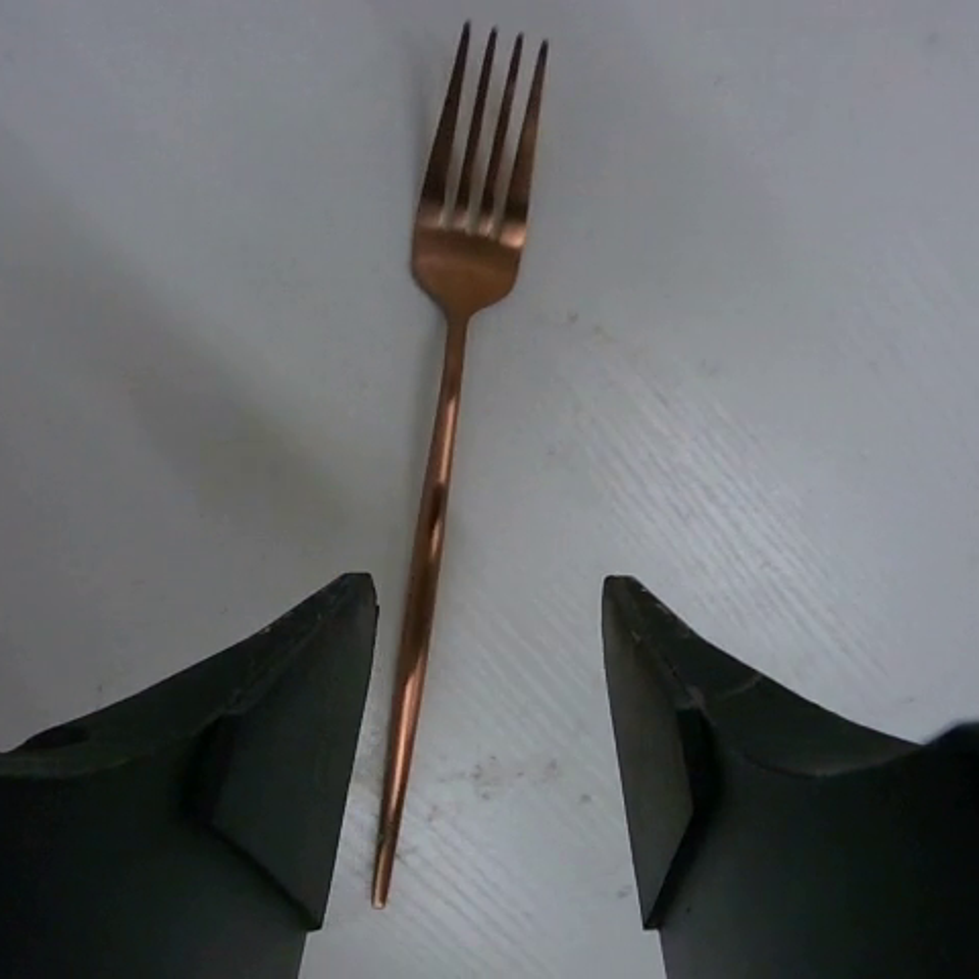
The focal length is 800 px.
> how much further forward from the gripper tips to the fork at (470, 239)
Roughly 87 mm.
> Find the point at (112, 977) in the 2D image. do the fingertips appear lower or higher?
Higher.
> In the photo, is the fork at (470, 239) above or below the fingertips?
Above.
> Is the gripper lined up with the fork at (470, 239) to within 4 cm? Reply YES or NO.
YES
